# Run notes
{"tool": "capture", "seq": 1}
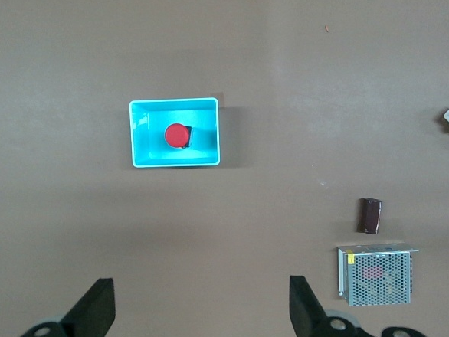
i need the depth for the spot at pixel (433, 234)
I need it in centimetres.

About 55.4 cm.

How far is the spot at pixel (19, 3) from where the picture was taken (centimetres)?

About 54.0 cm.

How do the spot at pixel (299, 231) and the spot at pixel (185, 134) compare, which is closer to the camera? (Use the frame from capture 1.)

The spot at pixel (185, 134).

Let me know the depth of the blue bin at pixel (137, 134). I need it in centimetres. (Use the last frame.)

About 50.1 cm.

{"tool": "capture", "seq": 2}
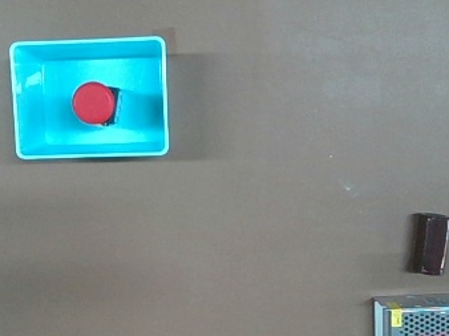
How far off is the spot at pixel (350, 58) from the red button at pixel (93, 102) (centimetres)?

About 26.9 cm.

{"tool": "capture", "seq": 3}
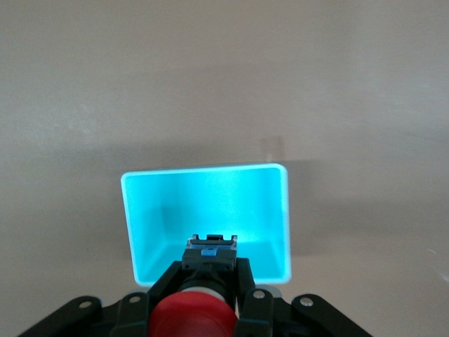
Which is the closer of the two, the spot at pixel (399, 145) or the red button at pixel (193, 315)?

The red button at pixel (193, 315).

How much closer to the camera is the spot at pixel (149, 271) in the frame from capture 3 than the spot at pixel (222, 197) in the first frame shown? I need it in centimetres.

28.9 cm.

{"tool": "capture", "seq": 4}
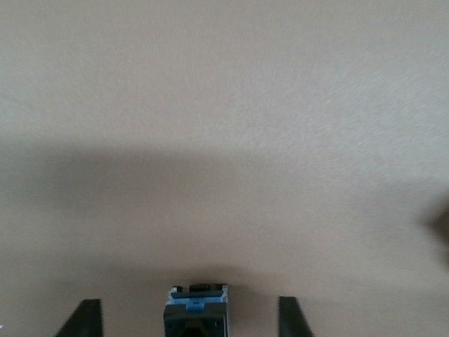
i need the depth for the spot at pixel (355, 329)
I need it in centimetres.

About 20.9 cm.

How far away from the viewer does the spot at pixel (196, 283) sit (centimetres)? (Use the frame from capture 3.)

About 12.2 cm.

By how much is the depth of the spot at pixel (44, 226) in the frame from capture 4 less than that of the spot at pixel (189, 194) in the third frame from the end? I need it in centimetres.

35.0 cm.

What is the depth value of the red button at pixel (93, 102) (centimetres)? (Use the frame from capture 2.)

About 46.0 cm.

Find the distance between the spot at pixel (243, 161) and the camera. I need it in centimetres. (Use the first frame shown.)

About 55.3 cm.

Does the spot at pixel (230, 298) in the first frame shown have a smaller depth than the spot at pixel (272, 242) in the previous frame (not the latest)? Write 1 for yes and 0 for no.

0

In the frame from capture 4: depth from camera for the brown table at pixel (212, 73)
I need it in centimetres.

About 19.9 cm.

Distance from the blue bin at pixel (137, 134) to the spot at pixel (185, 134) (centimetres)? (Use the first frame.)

About 9.0 cm.

